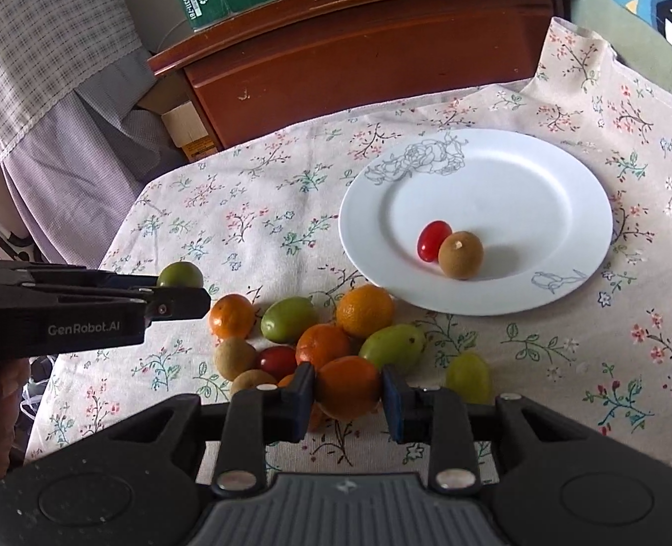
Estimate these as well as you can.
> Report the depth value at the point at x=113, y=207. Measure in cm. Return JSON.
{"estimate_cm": 57.9}
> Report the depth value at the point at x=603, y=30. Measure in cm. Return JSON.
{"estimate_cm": 22.7}
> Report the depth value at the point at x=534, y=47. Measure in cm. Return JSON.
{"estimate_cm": 31.1}
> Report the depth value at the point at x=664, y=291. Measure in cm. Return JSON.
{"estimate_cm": 16.5}
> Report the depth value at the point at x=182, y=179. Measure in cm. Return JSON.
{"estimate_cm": 44.8}
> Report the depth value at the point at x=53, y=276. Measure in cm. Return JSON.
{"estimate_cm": 16.9}
